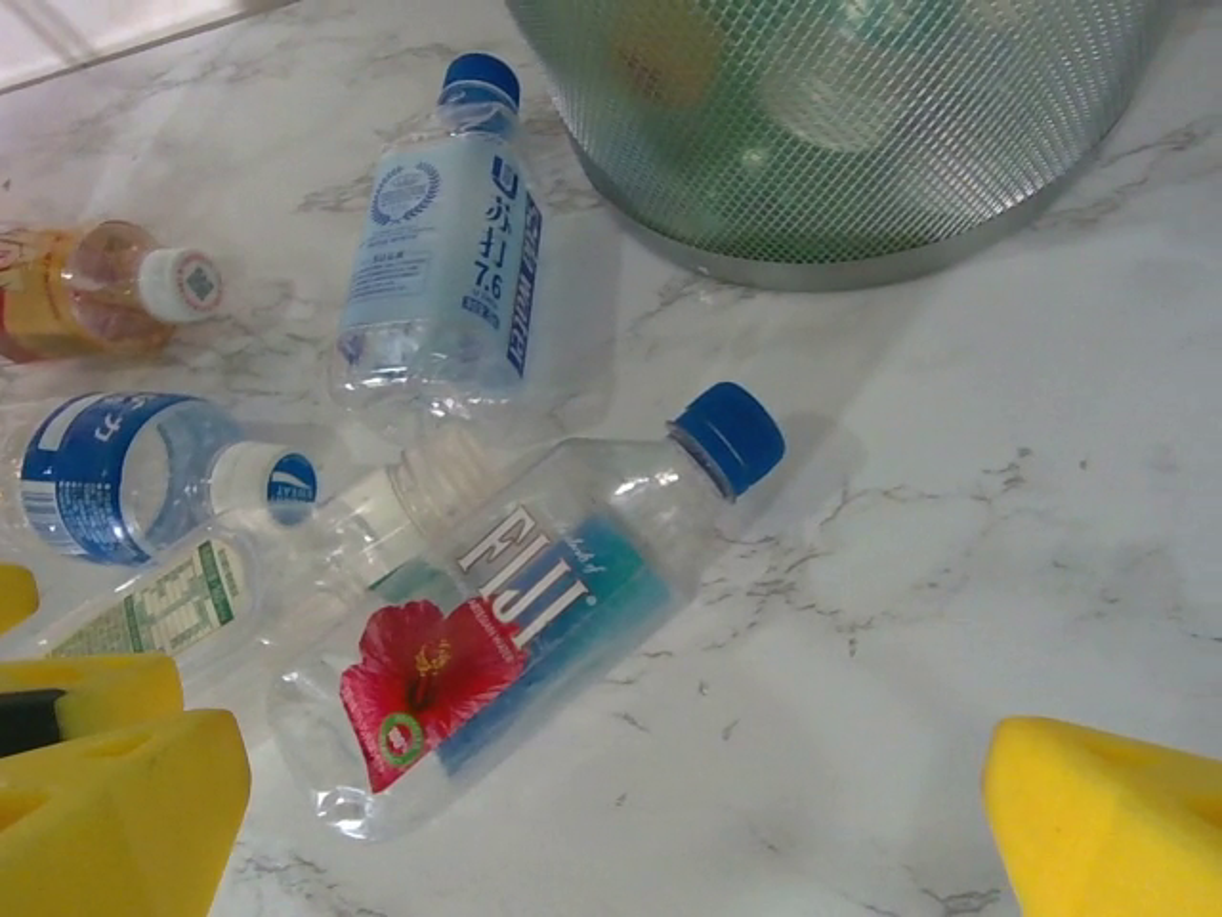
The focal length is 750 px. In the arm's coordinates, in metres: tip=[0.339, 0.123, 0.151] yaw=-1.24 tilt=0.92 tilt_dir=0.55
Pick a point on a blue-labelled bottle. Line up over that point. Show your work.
Blue-labelled bottle: at (434, 329)
Where the gripper would land: (748, 803)
Offset right in the image ≈ -0.083 m
Offset up in the image ≈ 0.135 m
Image right, in the arm's axes = (cos(yaw), sin(yaw)) = (cos(-1.24), sin(-1.24)) = (0.325, -0.946)
Image up, in the arm's axes = (-sin(yaw), cos(yaw)) = (0.946, 0.325)
Move = offset right × image right + offset up × image up = -0.083 × (0.325, -0.946) + 0.135 × (0.946, 0.325) = (0.101, 0.122) m
Goal = tip + move = (0.339, 0.123) + (0.101, 0.122) = (0.440, 0.245) m
Length of the move = √(0.101² + 0.122²) = 0.158 m
Lined up already (within 0.02 m)? 0.158 ≥ 0.02, so no
